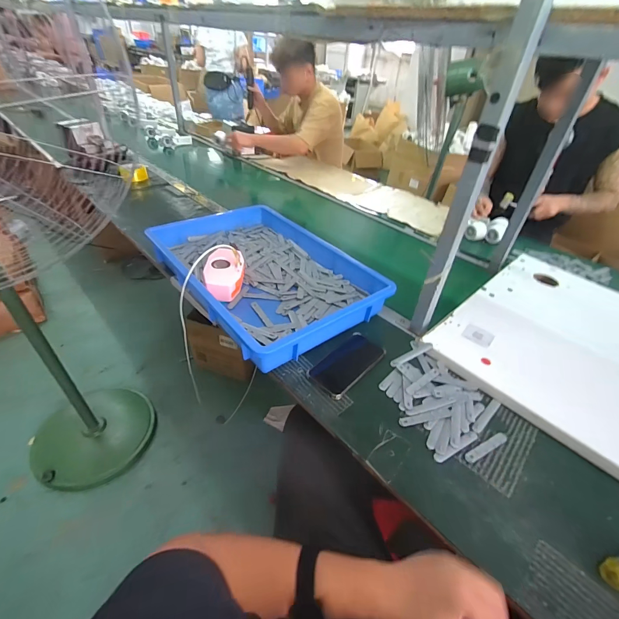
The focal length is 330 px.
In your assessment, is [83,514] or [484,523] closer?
[484,523]

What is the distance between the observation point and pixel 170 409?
1330mm

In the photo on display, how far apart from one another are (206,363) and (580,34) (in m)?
1.412

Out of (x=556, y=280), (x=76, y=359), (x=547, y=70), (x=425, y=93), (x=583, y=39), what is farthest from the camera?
(x=425, y=93)

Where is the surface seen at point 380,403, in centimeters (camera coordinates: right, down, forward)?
(12.6, 16.7, 58.6)

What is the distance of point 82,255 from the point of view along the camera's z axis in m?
1.951

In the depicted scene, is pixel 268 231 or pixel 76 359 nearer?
pixel 268 231

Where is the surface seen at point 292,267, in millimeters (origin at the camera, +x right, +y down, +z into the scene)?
(-44, -111, 873)

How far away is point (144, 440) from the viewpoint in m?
1.232

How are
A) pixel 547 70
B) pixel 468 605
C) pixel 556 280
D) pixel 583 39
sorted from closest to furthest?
1. pixel 468 605
2. pixel 583 39
3. pixel 556 280
4. pixel 547 70

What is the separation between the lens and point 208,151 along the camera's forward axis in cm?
208.6

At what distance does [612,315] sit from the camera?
2.704 feet

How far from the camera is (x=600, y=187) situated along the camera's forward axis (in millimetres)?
1152

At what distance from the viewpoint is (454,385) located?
60.8 centimetres

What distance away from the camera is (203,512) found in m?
1.062

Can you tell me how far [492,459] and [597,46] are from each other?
1.885ft

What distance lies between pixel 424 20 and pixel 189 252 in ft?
2.314

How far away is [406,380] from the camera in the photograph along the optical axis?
0.620m

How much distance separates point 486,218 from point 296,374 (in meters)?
0.933

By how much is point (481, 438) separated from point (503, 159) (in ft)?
3.895

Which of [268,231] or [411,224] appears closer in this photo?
[268,231]

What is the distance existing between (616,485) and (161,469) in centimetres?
123.3

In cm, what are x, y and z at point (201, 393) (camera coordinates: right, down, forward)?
(-44.5, 34.4, 135.3)
